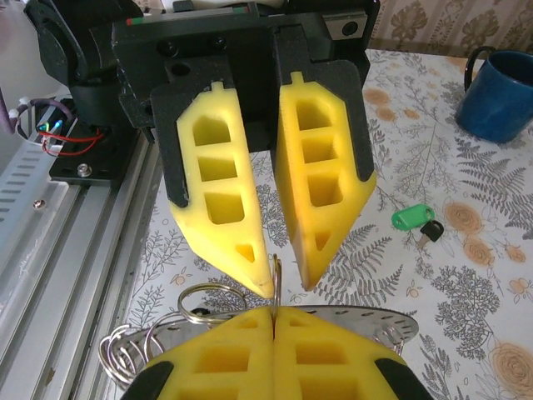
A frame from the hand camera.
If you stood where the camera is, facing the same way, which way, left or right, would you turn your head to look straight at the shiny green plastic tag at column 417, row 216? Right.
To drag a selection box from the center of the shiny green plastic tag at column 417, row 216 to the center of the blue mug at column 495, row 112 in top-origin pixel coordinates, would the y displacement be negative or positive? Negative.
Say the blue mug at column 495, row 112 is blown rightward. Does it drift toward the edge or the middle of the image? The edge.
